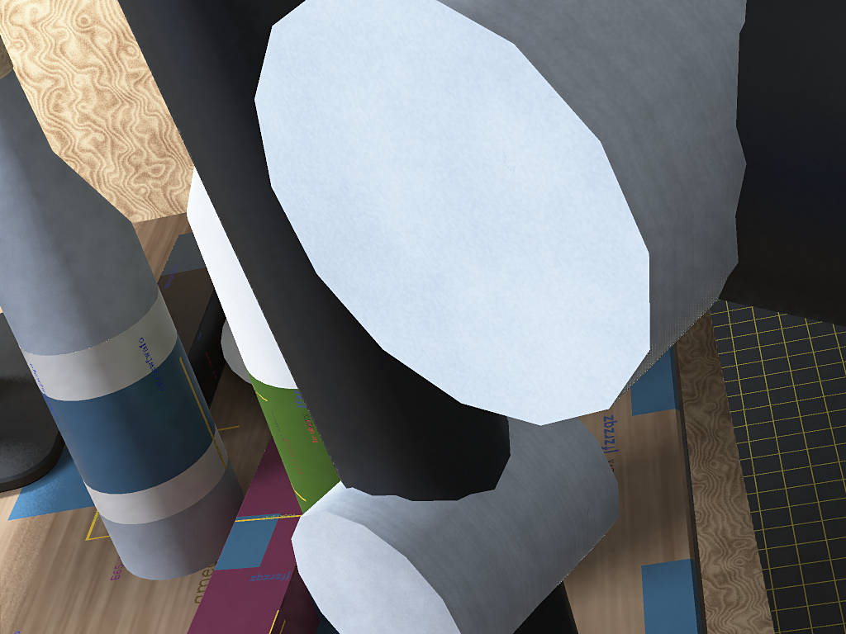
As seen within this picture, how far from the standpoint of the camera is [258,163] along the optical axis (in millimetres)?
481

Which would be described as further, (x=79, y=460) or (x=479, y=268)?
(x=79, y=460)

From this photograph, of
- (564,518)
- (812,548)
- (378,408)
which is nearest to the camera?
(378,408)

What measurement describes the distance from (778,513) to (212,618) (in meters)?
1.531

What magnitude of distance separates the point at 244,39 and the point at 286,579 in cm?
36.6

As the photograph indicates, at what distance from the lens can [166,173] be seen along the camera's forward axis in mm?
1406

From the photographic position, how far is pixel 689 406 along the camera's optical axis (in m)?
1.499

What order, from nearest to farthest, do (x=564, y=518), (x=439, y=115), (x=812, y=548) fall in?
(x=439, y=115) < (x=564, y=518) < (x=812, y=548)

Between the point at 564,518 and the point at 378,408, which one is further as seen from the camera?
the point at 564,518

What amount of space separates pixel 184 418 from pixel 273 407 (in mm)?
131

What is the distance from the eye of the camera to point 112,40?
4.396 ft

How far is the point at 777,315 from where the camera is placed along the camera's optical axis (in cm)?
256.0

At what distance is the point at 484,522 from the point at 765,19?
31.7 cm

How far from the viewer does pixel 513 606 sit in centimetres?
54.4

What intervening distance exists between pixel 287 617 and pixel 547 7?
1.846 feet

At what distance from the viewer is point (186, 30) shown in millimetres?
464

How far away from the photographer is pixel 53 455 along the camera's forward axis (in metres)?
0.976

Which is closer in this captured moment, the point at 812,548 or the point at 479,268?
the point at 479,268

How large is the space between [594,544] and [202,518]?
317mm

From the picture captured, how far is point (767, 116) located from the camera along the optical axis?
9.45 inches

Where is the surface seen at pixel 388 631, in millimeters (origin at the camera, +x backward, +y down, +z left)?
(-558, 111, 12)

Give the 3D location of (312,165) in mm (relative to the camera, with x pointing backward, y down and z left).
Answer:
(-271, -26, 19)

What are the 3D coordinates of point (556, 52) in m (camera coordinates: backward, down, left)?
(-0.225, -0.038, -0.019)
